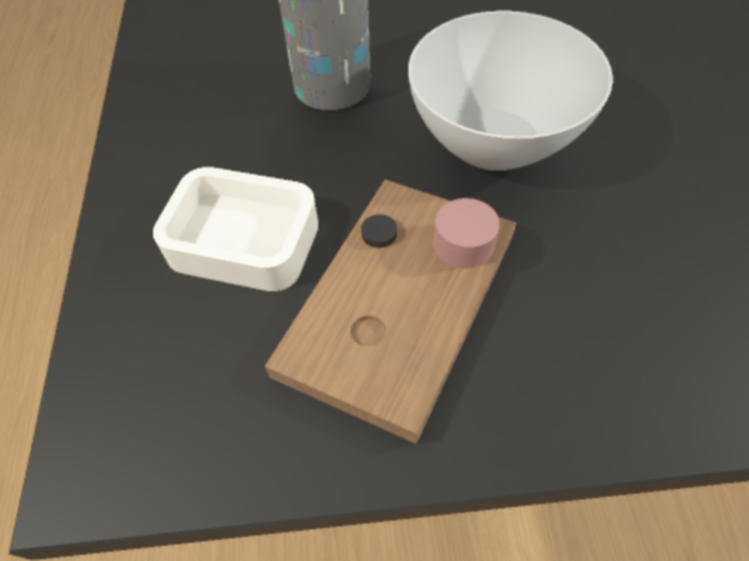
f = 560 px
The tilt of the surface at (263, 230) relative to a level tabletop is 0 deg.
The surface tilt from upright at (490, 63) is 33 deg.
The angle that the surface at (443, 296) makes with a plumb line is 90 deg.
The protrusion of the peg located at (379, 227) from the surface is 0.007 metres.
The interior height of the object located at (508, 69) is 0.066 metres.
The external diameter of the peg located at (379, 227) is 0.027 metres.
